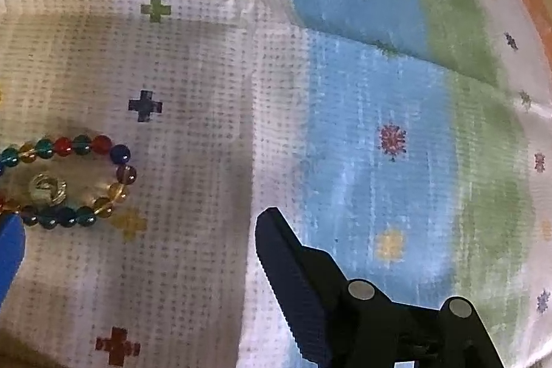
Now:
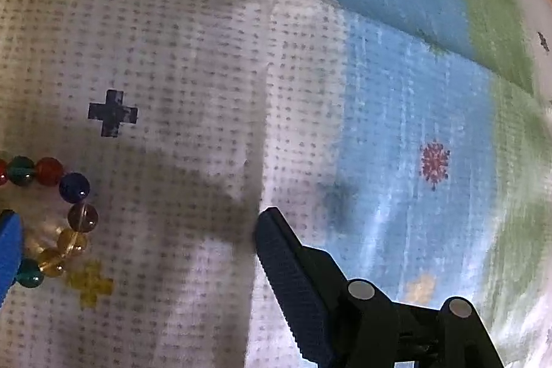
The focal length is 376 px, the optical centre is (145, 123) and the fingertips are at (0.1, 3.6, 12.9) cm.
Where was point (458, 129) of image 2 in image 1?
[413, 114]
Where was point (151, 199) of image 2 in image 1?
[173, 163]
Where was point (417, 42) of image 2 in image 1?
[370, 49]
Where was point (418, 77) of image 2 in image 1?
[373, 75]
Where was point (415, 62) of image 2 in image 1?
[369, 64]
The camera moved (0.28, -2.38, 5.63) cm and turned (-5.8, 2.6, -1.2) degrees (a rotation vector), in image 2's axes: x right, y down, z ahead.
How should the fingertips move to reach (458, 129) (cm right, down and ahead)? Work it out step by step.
Same point in image 1: (413, 114)
Lens distortion: too large to triangulate
Estimated depth: about 13.4 cm
Right of the camera: about 15.0 cm
Down from the camera: about 0.3 cm
Offset = (right, down, depth) - fingertips = (15.0, 0.3, 13.4) - (0.1, 3.6, 12.9) = (14.9, -3.3, 0.5) cm
Between the fingers? no
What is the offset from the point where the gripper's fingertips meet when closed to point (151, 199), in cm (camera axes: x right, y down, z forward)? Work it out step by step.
Same point in image 1: (173, 163)
Lens distortion: small
Without the rotation = (173, 163) rotated by (5.8, -2.6, 1.2) degrees = (155, 125)
Shift in y = 125 - 199 = -74 px
Pixels from centre = 125 - 123 = 2 px
Depth = (focal length * move down - pixels from centre * move ahead) / shift = (376 * (-2.38) - 2 * 5.63) / (-74) = (-894.88 - 11.26) / (-74) = -906.14 / (-74) = 12.2 cm
Right of the camera = (x - centre x) * depth / focal length = (151 - 145) * 12.2 / 376 = 0.2 cm
Down from the camera = (y - centre y) * depth / focal length = (199 - 123) * 12.2 / 376 = 2.5 cm
Offset = (right, down, depth) - fingertips = (0.2, 2.5, 12.2) - (0.1, 3.6, 12.9) = (0.1, -1.1, -0.7) cm
Between the fingers? maybe
